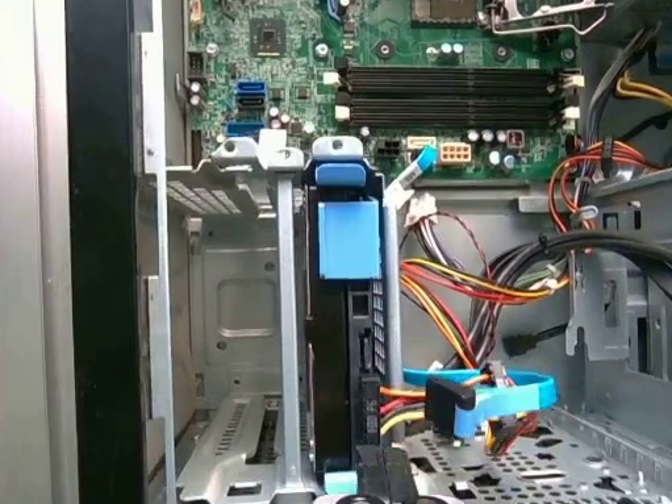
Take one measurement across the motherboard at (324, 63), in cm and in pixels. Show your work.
Actual size ≈ 24.1 cm
Opposite edges: (187, 63), (575, 63)
Size in the image = 575 - 187 = 388 px
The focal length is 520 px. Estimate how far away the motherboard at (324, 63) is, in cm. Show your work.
Depth = focal length × actual size / size in the image = 520 × 24.1 / 388 = 32.3 cm
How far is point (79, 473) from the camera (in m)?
0.15
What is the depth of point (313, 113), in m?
0.31
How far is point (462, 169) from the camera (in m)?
0.33
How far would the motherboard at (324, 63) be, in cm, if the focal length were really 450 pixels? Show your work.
Depth = focal length × actual size / size in the image = 450 × 24.1 / 388 = 28.0 cm
